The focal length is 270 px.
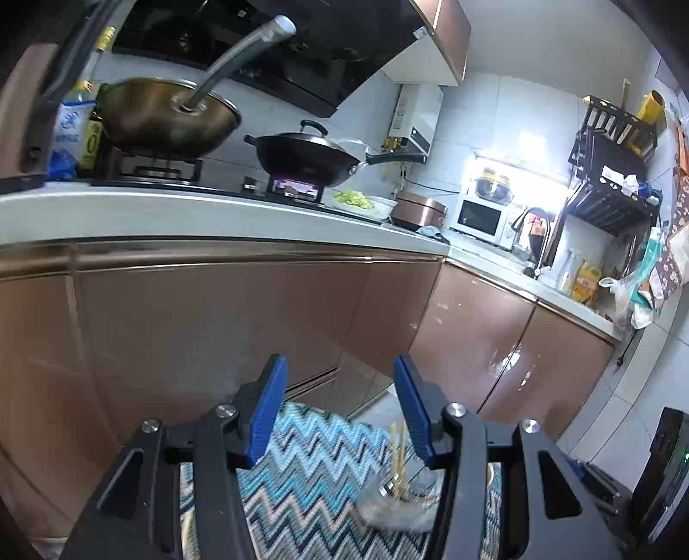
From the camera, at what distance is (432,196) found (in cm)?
158.8

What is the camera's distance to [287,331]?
0.473 metres

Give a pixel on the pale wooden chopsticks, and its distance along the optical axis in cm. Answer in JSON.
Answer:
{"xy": [398, 457], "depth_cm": 24.9}

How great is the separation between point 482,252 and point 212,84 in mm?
1564

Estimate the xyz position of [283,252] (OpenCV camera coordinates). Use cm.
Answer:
(-8.7, -5.7, 39.3)

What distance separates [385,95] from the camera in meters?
1.171

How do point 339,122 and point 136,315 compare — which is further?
point 339,122

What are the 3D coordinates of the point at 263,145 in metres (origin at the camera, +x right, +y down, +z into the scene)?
(-0.211, -0.389, 0.618)

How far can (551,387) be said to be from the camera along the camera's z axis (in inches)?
31.13

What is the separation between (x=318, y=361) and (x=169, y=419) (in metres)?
0.365

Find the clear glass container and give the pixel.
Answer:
[396,504]

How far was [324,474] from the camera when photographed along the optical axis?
13.15 inches

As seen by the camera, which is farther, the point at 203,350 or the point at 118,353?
the point at 203,350

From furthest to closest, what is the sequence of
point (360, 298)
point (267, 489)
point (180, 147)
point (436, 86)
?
1. point (436, 86)
2. point (360, 298)
3. point (180, 147)
4. point (267, 489)

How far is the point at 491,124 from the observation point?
1.279 meters

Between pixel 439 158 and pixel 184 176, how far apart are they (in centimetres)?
158.2

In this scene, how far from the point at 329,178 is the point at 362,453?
2.199ft

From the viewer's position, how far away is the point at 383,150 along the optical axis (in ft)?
4.436

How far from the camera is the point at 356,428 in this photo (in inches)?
17.55
